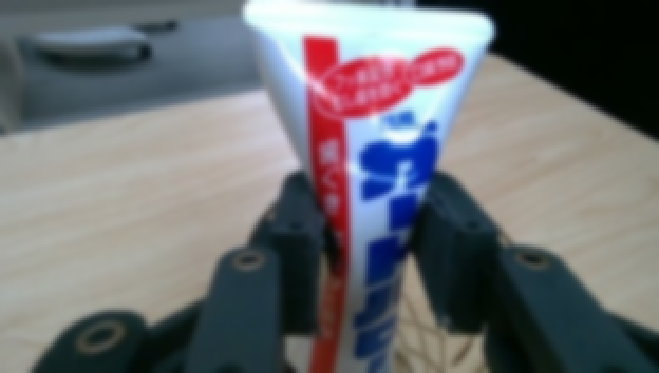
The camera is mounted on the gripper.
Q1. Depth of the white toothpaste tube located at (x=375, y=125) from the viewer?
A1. 8.1 centimeters

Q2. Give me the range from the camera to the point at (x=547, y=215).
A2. 26.9 centimeters

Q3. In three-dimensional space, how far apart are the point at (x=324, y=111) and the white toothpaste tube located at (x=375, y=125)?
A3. 1.1 centimeters

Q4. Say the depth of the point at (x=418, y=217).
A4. 9.2 centimeters

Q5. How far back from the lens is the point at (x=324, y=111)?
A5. 8.0 centimeters

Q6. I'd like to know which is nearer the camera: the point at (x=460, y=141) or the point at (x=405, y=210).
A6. the point at (x=405, y=210)

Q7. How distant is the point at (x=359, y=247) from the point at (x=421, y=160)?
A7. 2.4 centimeters

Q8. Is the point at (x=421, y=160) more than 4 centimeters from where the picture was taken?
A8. yes

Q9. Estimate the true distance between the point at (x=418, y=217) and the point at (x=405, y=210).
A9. 0.5 centimeters

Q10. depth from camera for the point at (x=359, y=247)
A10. 8.9 centimeters

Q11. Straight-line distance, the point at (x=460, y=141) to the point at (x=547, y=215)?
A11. 9.3 centimeters

